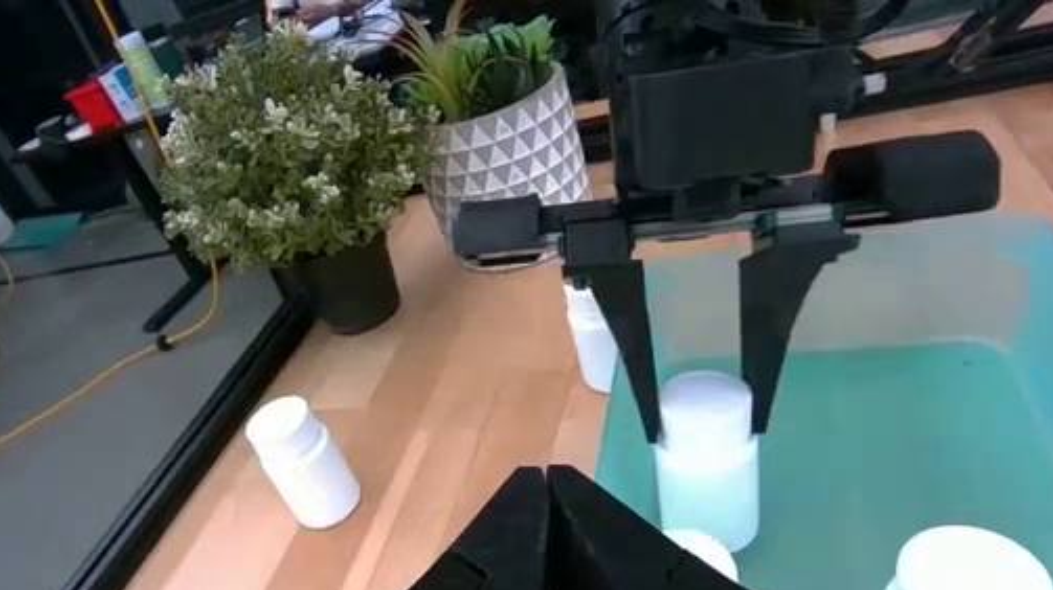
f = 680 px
Suppose the image is mirrored so that its left and right trade places. Is the plant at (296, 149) then on the right or left side?
right
If the centre marker had to be moved to sit on the plant, should the marker go right or left?
left
Measuring distance in pixels from the image's bottom edge, which of the white bottle at (308, 471) or the plant is farther?
the plant
If a list named the white bottle at (308, 471) as the bulky one and the plant as the compact one, would the list contain an error?
yes
